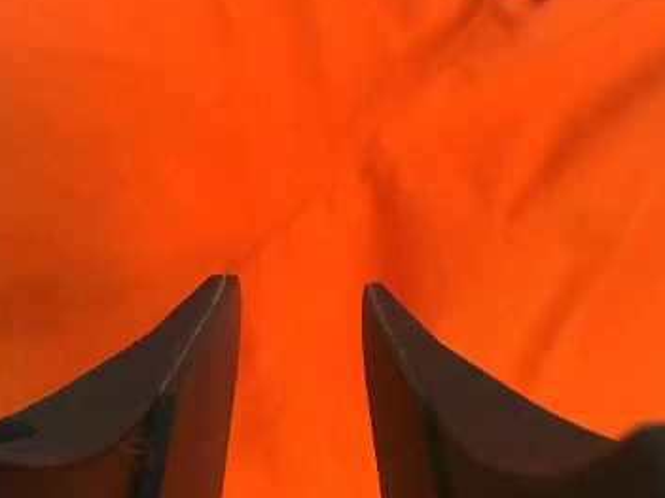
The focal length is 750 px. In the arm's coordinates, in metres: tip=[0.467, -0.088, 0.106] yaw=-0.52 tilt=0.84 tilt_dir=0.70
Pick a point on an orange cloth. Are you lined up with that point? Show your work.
Orange cloth: at (279, 29)
Spot straight below the gripper: (198, 236)
Error right in the image ≈ 0.025 m
Error up in the image ≈ 0.064 m
Image right, in the arm's axes = (cos(yaw), sin(yaw)) = (cos(-0.52), sin(-0.52)) = (0.868, -0.497)
Image up, in the arm's axes = (-sin(yaw), cos(yaw)) = (0.497, 0.868)
Move = error right × image right + error up × image up = 0.025 × (0.868, -0.497) + 0.064 × (0.497, 0.868) = (0.054, 0.043) m
New position = tip + move = (0.467, -0.088) + (0.054, 0.043) = (0.521, -0.045) m
Length of the move = √(0.054² + 0.043²) = 0.069 m
Lined up (within 0.02 m)? 0.069 ≥ 0.02, so no
